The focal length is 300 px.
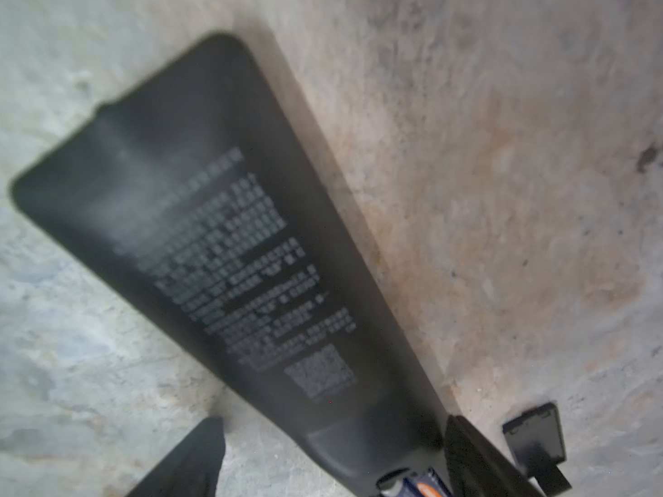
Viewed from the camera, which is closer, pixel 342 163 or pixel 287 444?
pixel 342 163

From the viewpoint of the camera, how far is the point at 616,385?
0.128 meters

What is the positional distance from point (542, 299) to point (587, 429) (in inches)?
3.99

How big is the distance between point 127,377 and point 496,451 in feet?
0.321

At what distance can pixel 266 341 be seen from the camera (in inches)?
2.65

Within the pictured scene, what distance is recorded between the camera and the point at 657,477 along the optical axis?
0.639 feet

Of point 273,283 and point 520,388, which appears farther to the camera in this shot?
point 520,388

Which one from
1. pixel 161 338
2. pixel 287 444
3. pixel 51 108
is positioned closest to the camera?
pixel 51 108

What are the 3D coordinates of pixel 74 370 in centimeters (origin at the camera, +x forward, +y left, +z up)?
(7.7, 6.5, -2.9)

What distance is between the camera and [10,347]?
7.1 cm

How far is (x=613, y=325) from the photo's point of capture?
107 millimetres

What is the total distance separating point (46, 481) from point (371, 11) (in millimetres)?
151

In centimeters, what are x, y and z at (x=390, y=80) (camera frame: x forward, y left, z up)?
(5.8, -1.1, 2.9)

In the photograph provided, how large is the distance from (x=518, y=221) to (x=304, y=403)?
2.79 inches

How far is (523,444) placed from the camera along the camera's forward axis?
0.438 ft

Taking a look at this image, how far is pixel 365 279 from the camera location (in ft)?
0.231

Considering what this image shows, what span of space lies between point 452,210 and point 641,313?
0.093 m

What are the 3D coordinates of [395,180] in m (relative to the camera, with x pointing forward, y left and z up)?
(0.067, -0.014, 0.014)

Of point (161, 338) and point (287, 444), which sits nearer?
point (161, 338)

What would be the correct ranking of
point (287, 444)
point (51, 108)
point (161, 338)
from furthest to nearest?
point (287, 444), point (161, 338), point (51, 108)

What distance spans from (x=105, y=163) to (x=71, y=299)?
0.125ft

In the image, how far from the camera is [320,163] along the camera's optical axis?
6.3 cm

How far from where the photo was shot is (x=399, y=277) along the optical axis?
8.0 centimetres
